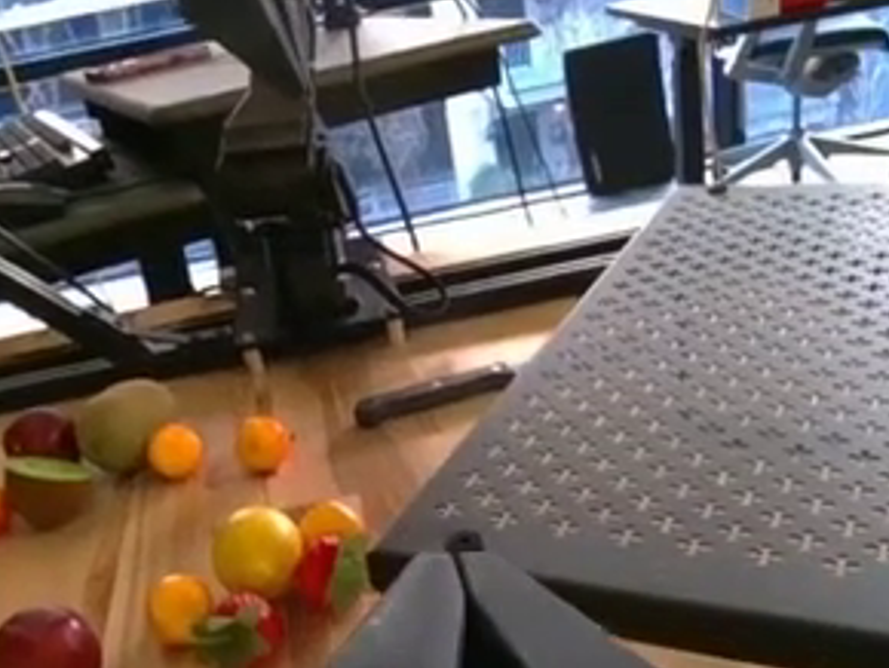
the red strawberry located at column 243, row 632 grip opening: 3 centimeters
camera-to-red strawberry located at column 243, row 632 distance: 42 centimeters
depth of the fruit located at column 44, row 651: 41 centimeters
